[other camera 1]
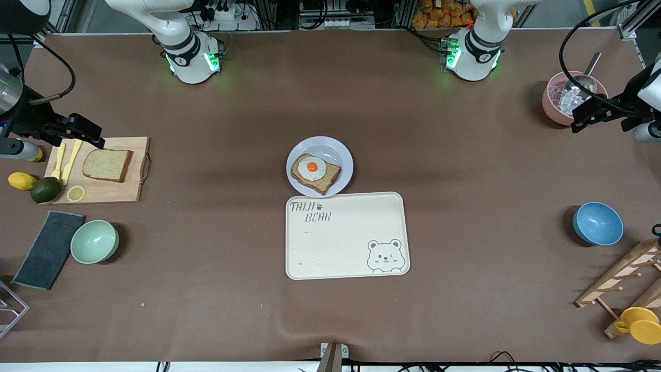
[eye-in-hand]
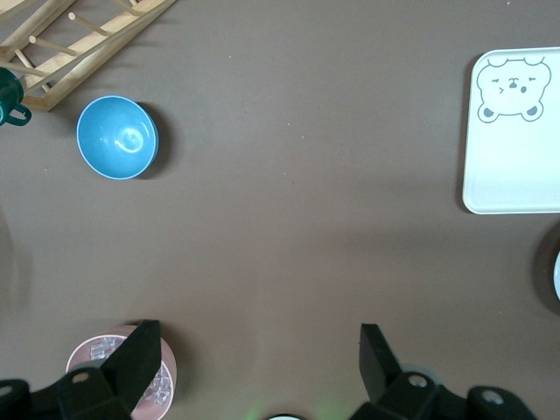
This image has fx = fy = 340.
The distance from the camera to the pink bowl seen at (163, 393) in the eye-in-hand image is 63.8 cm.
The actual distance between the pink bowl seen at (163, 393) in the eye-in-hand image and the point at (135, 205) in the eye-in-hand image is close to 36.0 cm.
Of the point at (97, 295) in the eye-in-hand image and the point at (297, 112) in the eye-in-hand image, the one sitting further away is the point at (97, 295) in the eye-in-hand image.
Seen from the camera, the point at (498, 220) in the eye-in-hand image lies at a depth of 59.6 cm.
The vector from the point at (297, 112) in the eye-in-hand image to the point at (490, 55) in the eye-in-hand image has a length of 32.3 cm.
